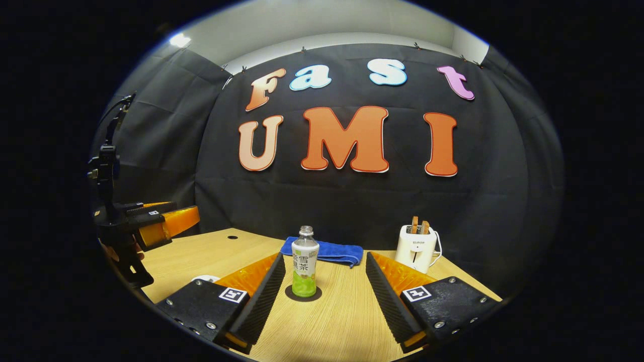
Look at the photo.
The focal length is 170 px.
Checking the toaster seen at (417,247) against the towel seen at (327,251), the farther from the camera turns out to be the towel.
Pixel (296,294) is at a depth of 30.8 cm.
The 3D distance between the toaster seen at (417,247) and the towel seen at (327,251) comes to 34.7 cm.
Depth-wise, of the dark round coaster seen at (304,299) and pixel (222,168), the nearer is the dark round coaster seen at (304,299).
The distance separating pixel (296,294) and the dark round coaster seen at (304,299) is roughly 2.5 cm.
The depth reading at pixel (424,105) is 54.7 cm.
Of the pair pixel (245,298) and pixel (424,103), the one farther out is pixel (424,103).
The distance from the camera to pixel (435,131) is 52.7 cm.
